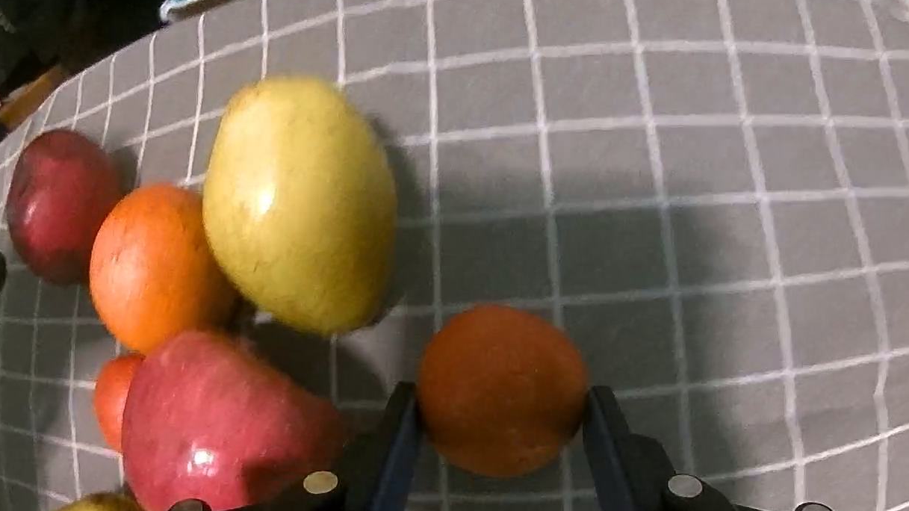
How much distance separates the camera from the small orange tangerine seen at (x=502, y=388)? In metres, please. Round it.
0.10 m

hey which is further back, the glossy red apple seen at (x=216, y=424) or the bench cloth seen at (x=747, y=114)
The bench cloth

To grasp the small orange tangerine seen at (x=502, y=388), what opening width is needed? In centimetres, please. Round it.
4 cm

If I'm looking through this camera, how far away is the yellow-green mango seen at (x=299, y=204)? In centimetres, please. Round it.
11 cm

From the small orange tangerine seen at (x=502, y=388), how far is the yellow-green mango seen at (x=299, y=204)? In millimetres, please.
69 mm

